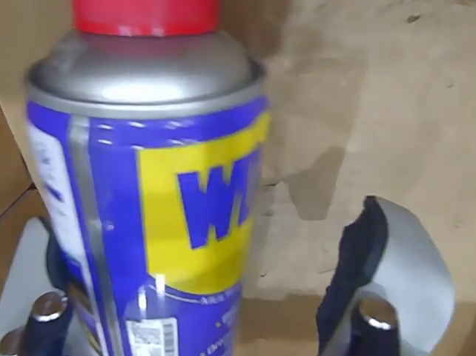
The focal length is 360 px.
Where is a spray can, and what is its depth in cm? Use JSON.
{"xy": [148, 109], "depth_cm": 6.2}
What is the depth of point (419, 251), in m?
0.081
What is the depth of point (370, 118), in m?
0.119
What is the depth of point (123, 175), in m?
0.066
